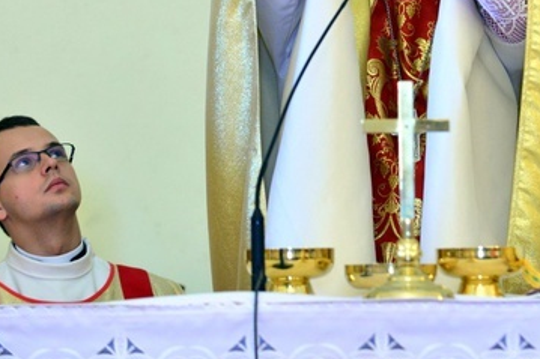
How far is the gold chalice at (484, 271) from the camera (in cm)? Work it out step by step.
Opposite edges: (437, 263), (521, 263)
True size ≈ 12.3 cm
Size in the image = 521 − 437 = 84 px
Focal length ≈ 3750 px
Depth = focal length × true size ÷ size in the image = 3750 × 12.3 ÷ 84 = 549.1 cm
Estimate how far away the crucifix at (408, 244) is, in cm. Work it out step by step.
Opposite edges: (406, 80), (408, 299)
True size ≈ 31.3 cm
Size in the image = √((408 − 406)² + (299 − 80)²) = 219 px
Depth = focal length × true size ÷ size in the image = 3750 × 31.3 ÷ 219 = 536.0 cm
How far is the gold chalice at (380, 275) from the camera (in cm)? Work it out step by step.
Opposite edges: (346, 276), (436, 272)
True size ≈ 13.1 cm
Size in the image = √((436 − 346)² + (276 − 272)²) = 90 px
Depth = focal length × true size ÷ size in the image = 3750 × 13.1 ÷ 90 = 545.8 cm
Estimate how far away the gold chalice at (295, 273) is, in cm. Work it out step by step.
Opposite edges: (265, 266), (332, 266)
True size ≈ 9.9 cm
Size in the image = 332 − 265 = 67 px
Depth = focal length × true size ÷ size in the image = 3750 × 9.9 ÷ 67 = 554.1 cm
